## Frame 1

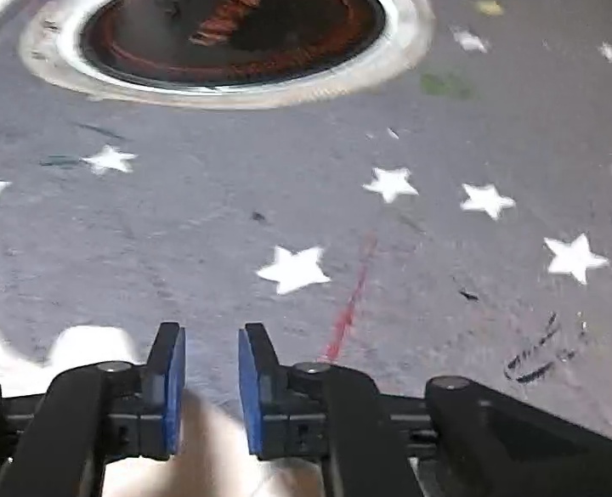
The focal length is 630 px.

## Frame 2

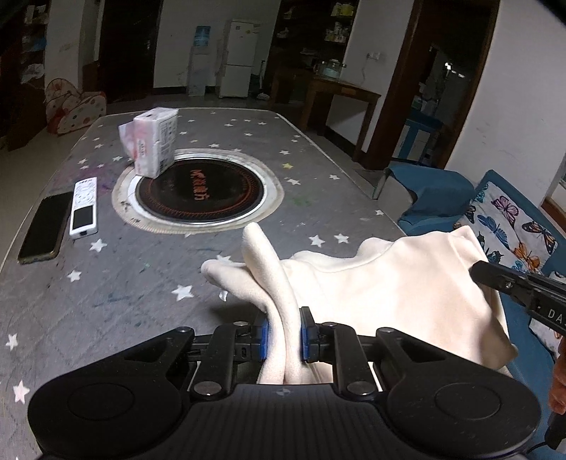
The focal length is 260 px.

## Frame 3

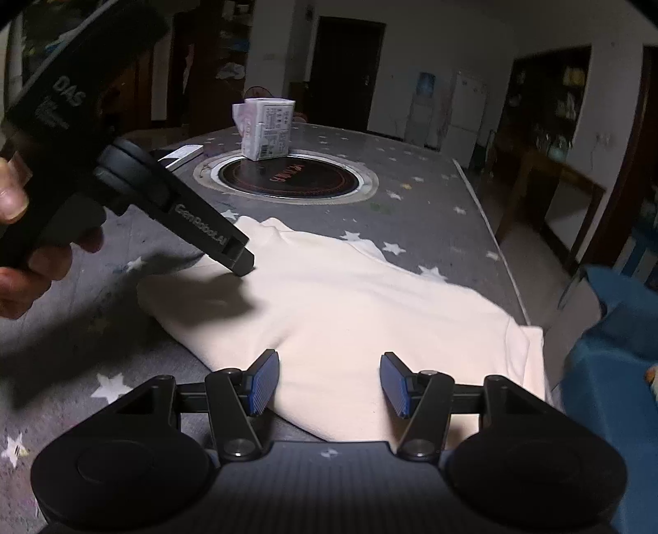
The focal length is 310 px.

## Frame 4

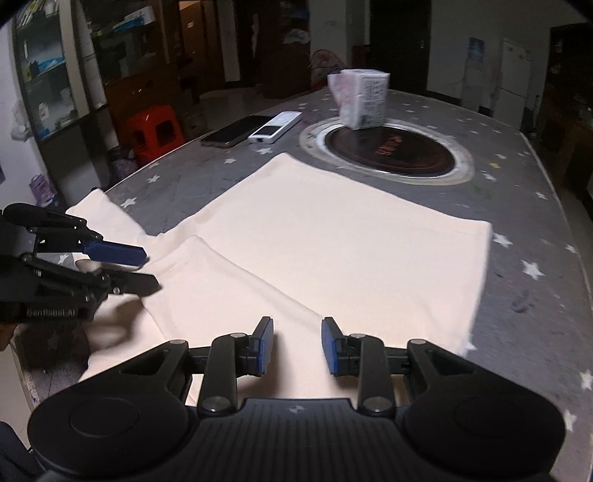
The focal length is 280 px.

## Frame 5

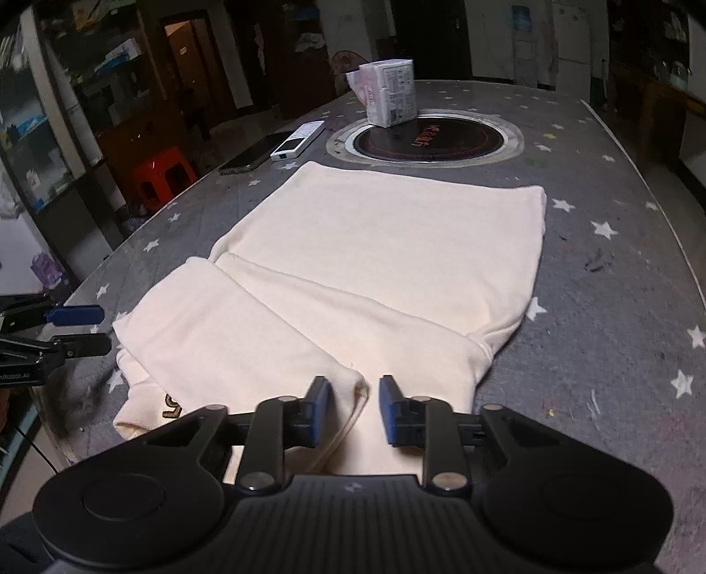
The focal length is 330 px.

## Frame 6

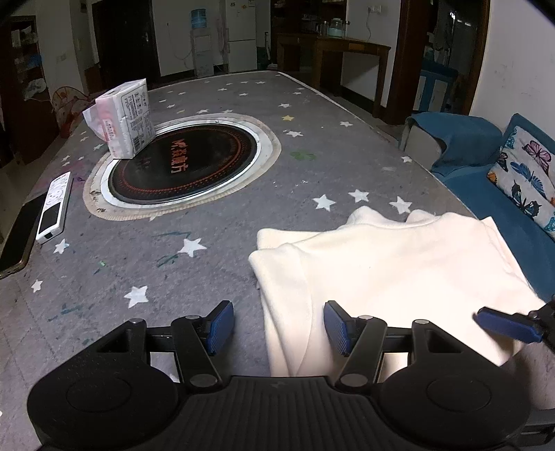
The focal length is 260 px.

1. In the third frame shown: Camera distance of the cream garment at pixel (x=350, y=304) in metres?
0.201 m.
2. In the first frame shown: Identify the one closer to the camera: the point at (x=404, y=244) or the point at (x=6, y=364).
The point at (x=6, y=364).
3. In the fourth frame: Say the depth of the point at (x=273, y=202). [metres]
0.294 m.
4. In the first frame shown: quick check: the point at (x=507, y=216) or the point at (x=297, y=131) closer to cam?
The point at (x=507, y=216).
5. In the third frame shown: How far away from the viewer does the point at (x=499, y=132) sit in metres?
3.626 m.
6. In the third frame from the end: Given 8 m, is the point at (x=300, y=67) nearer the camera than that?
Yes.
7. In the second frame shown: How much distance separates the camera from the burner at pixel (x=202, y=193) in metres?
0.437 m.
